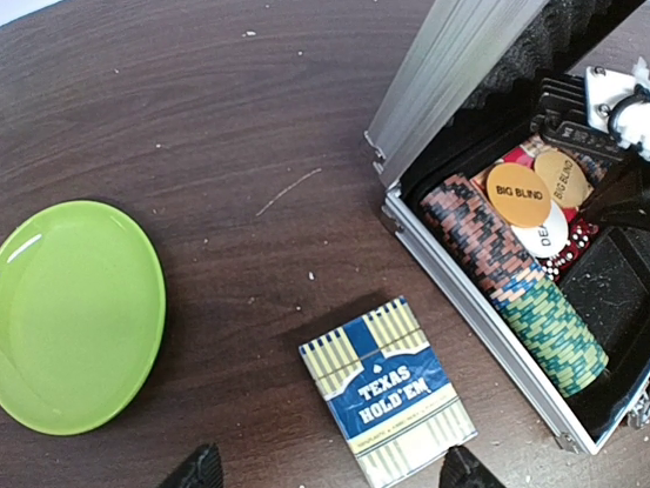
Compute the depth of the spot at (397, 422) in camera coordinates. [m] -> 0.190 m
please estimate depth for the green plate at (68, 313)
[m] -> 0.218 m
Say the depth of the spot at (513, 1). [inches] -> 3.7 in
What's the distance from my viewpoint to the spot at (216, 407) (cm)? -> 20.8 cm
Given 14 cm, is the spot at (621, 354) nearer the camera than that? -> no
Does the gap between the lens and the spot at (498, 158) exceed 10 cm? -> yes
